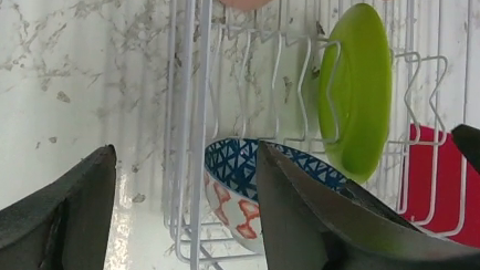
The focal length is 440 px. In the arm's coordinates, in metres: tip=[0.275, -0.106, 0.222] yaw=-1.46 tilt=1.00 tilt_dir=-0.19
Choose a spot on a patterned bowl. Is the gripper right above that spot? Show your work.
Patterned bowl: at (231, 156)
Spot straight below the gripper: (76, 141)
Gap right in the picture ≈ 0.123 m
Gap up in the picture ≈ -0.015 m
Picture right, in the arm's axes = (cos(yaw), sin(yaw)) = (cos(-1.46), sin(-1.46)) = (0.111, -0.994)
Picture up, in the arm's axes = (-sin(yaw), cos(yaw)) = (0.994, 0.111)
Move = gap right × picture right + gap up × picture up = 0.123 × (0.111, -0.994) + (-0.015) × (0.994, 0.111) = (-0.001, -0.124) m
Target = tip + move = (0.275, -0.106) + (-0.001, -0.124) = (0.274, -0.230) m
Length of the move = √((-0.001)² + (-0.124)²) = 0.124 m
Lined up (within 0.02 m)? 0.124 ≥ 0.02, so no
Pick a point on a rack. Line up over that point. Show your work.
Rack: at (243, 68)
Spot straight below the gripper: (76, 141)
Gap right in the picture ≈ 0.151 m
Gap up in the picture ≈ 0.065 m
Picture right, in the arm's axes = (cos(yaw), sin(yaw)) = (cos(-1.46), sin(-1.46)) = (0.111, -0.994)
Picture up, in the arm's axes = (-sin(yaw), cos(yaw)) = (0.994, 0.111)
Move = gap right × picture right + gap up × picture up = 0.151 × (0.111, -0.994) + 0.065 × (0.994, 0.111) = (0.081, -0.143) m
Target = tip + move = (0.275, -0.106) + (0.081, -0.143) = (0.356, -0.249) m
Length of the move = √(0.081² + (-0.143)²) = 0.164 m
Already lined up (within 0.02 m)? 0.164 ≥ 0.02, so no
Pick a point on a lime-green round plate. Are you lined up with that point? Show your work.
Lime-green round plate: at (362, 84)
Spot straight below the gripper: (76, 141)
Gap right in the picture ≈ 0.173 m
Gap up in the picture ≈ 0.039 m
Picture right, in the arm's axes = (cos(yaw), sin(yaw)) = (cos(-1.46), sin(-1.46)) = (0.111, -0.994)
Picture up, in the arm's axes = (-sin(yaw), cos(yaw)) = (0.994, 0.111)
Move = gap right × picture right + gap up × picture up = 0.173 × (0.111, -0.994) + 0.039 × (0.994, 0.111) = (0.058, -0.168) m
Target = tip + move = (0.275, -0.106) + (0.058, -0.168) = (0.333, -0.274) m
Length of the move = √(0.058² + (-0.168)²) = 0.178 m
Lined up (within 0.02 m)? 0.178 ≥ 0.02, so no
